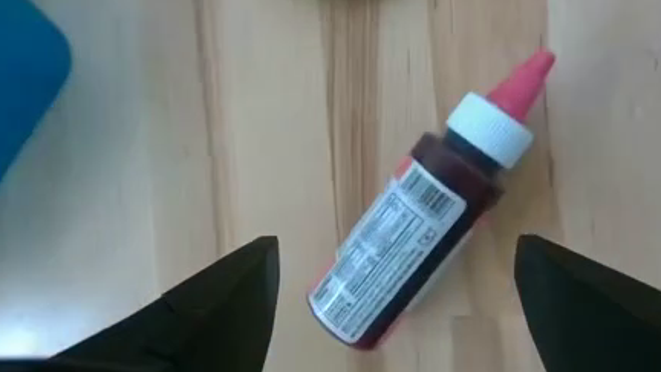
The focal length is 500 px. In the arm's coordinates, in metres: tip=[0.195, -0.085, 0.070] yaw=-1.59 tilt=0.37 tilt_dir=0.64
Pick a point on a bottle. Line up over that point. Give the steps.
Bottle: pixel (413, 228)
Going straight down, the gripper lands at: (421, 221)
Offset right in the image ≈ -0.003 m
Offset up in the image ≈ -0.002 m
Image right, in the arm's axes = (cos(yaw), sin(yaw)) = (cos(-1.59), sin(-1.59)) = (-0.019, -1.000)
Image up, in the arm's axes = (-sin(yaw), cos(yaw)) = (1.000, -0.019)
Move = offset right × image right + offset up × image up = -0.003 × (-0.019, -1.000) + (-0.002) × (1.000, -0.019) = (-0.002, 0.003) m
Goal = tip + move = (0.195, -0.085) + (-0.002, 0.003) = (0.193, -0.082) m
Distance to move = √((-0.002)² + 0.003²) = 0.004 m
Lined up to begin with (within 0.02 m)? 0.004 < 0.02, so yes
